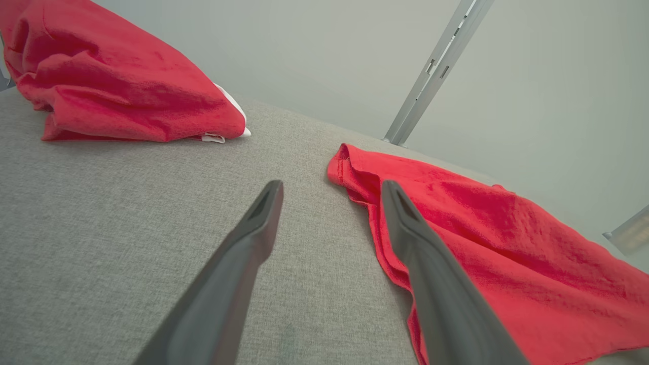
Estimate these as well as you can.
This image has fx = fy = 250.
- What depth does the camera see the garment at pixel x=506, y=239 at in mm?
- 252 mm.
- How much distance separates the camera from the metal post at pixel x=431, y=71 in mm?
- 678 mm.
- please estimate depth for the spot at pixel x=396, y=126
[mm]
- 772 mm.
- Estimate how far from the lens the spot at pixel x=193, y=321 is. [mm]
- 53 mm.
